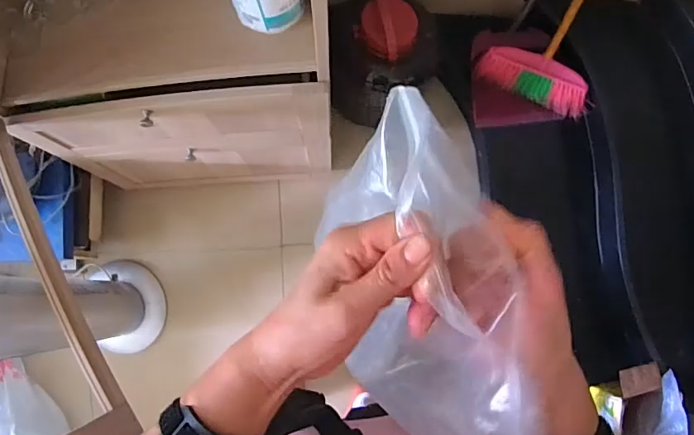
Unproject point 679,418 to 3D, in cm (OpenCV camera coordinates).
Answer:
(96.0, 54.5, 112.6)

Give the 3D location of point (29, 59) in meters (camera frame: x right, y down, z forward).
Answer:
(-0.587, -0.305, 0.790)

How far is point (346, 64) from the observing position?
4.181ft

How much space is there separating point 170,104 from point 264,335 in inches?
25.08

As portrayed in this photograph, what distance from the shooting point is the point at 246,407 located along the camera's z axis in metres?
0.297

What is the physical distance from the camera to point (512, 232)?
0.936ft

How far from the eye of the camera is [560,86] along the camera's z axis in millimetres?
1398

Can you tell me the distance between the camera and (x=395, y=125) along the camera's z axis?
275 millimetres

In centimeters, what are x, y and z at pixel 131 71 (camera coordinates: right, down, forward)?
(-36.6, -25.7, 80.0)

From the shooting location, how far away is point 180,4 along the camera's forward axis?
800 millimetres

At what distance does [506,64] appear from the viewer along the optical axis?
4.501 ft

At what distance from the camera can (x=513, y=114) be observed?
5.004 feet

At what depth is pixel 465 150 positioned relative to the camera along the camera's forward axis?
1590 mm
